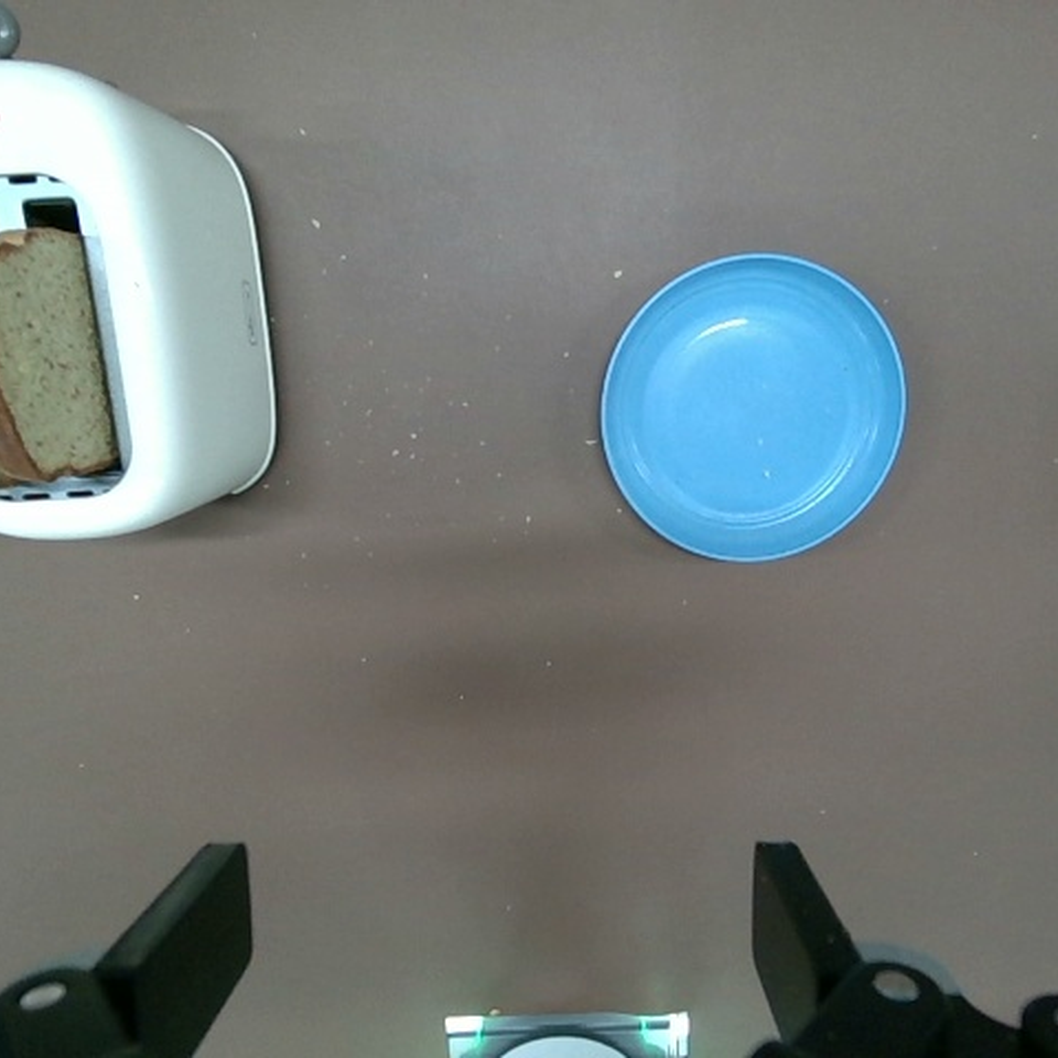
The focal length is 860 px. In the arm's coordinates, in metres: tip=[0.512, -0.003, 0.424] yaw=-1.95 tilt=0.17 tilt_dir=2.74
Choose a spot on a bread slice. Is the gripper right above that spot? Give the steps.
Bread slice: pixel (18, 309)
Where the gripper would land: (545, 467)
Offset right in the image ≈ -0.213 m
Offset up in the image ≈ 0.109 m
Image right, in the arm's axes = (cos(yaw), sin(yaw)) = (cos(-1.95), sin(-1.95)) = (-0.370, -0.929)
Image up, in the arm's axes = (-sin(yaw), cos(yaw)) = (0.929, -0.370)
Move = offset right × image right + offset up × image up = -0.213 × (-0.370, -0.929) + 0.109 × (0.929, -0.370) = (0.180, 0.158) m
Goal = tip + move = (0.512, -0.003) + (0.180, 0.158) = (0.692, 0.155) m
Distance to move = √(0.180² + 0.158²) = 0.240 m
Lined up (within 0.02 m)? 0.240 ≥ 0.02, so no
